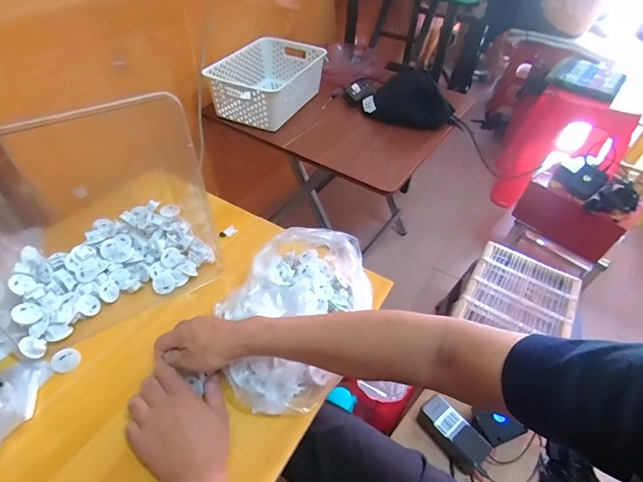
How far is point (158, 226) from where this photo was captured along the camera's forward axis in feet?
2.07

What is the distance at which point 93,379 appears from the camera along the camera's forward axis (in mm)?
509

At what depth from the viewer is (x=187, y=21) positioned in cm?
83.6

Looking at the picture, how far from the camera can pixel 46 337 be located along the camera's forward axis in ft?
1.67

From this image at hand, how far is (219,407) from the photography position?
458 mm

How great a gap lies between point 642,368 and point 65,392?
609 millimetres

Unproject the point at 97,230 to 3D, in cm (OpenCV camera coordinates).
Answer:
(-36.2, -1.7, 60.0)

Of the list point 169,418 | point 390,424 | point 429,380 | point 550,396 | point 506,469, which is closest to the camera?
point 550,396

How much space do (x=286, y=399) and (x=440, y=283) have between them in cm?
88.7

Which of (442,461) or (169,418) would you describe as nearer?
(169,418)

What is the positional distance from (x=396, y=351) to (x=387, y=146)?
0.74 meters

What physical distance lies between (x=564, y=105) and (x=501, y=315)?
94.0cm

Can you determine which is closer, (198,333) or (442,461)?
(198,333)

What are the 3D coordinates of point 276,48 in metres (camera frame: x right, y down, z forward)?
(-0.127, -0.541, 1.039)

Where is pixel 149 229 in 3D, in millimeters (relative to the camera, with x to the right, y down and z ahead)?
(-291, -19, 629)

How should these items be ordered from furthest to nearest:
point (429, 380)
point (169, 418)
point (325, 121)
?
1. point (325, 121)
2. point (169, 418)
3. point (429, 380)

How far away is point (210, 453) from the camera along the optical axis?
407 millimetres

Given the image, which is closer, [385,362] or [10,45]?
[385,362]

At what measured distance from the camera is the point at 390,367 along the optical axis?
387mm

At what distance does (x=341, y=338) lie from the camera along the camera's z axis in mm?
387

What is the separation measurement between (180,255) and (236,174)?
61.6 cm

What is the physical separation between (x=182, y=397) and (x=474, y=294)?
27.48 inches

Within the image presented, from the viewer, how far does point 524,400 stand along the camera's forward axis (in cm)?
28.1
